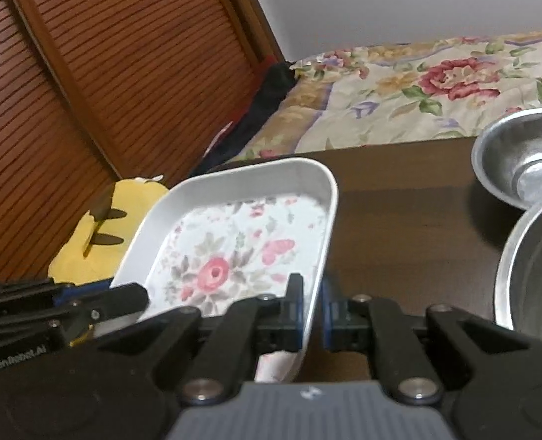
estimated depth of the point at [40, 193]: 75 centimeters
the point at [343, 314] depth from viewpoint: 10 centimeters
the point at [77, 76] to the point at [40, 193] straight line: 30 centimeters
d(the point at [343, 314], the point at [252, 282]): 8 centimeters
closest to lens, the point at [252, 282] or the point at [244, 25]: the point at [252, 282]
distance camera to the point at [350, 104]: 107 centimeters
d(the point at [500, 311], the point at [244, 25]): 133 centimeters
proximity winner the point at [500, 311] vs the point at [77, 76]: the point at [500, 311]
